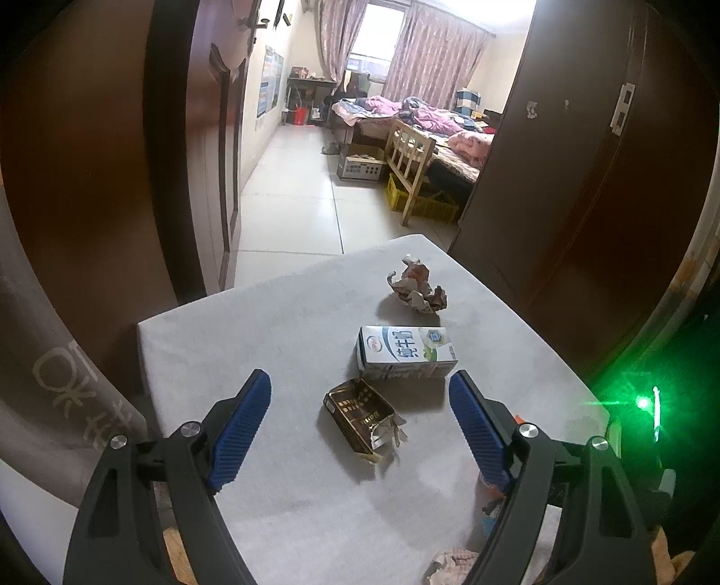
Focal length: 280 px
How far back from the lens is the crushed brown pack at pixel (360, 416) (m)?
0.25 m
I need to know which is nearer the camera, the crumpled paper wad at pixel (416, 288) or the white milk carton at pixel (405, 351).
the white milk carton
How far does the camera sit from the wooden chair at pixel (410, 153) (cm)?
144 cm
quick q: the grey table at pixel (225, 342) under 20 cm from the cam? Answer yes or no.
no
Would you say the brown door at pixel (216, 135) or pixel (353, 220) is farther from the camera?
pixel (353, 220)
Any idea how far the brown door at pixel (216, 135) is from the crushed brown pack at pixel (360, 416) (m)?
0.66 m
